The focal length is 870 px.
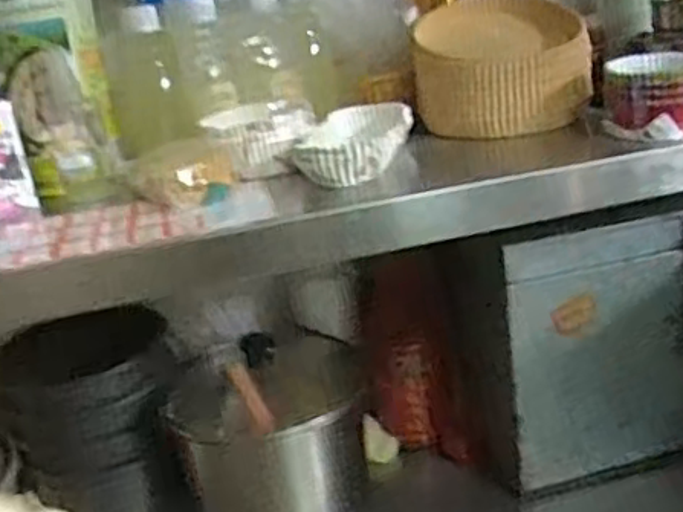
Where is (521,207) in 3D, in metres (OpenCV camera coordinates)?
(0.156, -0.042, 0.748)

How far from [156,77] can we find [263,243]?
0.710ft

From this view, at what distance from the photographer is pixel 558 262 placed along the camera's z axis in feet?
2.364

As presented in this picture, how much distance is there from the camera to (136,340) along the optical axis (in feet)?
2.590

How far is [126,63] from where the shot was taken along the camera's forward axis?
760 mm

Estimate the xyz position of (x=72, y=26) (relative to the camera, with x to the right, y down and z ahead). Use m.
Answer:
(-0.219, -0.187, 0.714)

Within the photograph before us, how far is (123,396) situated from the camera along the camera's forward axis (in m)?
0.787

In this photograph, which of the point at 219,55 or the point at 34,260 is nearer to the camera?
the point at 34,260

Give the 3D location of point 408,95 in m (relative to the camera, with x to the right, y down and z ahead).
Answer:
(0.063, -0.149, 0.809)

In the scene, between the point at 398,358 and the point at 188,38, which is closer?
the point at 188,38

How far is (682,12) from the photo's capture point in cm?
77.5

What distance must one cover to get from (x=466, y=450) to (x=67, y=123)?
47.0cm

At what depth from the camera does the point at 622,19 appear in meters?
0.826

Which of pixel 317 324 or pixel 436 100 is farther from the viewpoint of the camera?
pixel 317 324

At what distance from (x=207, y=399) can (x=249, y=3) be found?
15.43 inches

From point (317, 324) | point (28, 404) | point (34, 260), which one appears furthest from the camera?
point (317, 324)

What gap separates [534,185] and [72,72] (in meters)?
0.392

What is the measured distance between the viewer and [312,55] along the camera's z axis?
82.2 centimetres

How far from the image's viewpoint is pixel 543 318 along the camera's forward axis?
2.397 feet

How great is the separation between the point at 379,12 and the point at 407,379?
1.142 ft

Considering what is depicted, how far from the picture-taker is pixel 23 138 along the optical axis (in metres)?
0.714

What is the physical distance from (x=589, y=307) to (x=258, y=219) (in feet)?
0.994

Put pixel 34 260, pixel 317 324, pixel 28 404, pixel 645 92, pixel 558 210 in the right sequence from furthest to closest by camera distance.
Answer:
pixel 317 324
pixel 28 404
pixel 558 210
pixel 645 92
pixel 34 260
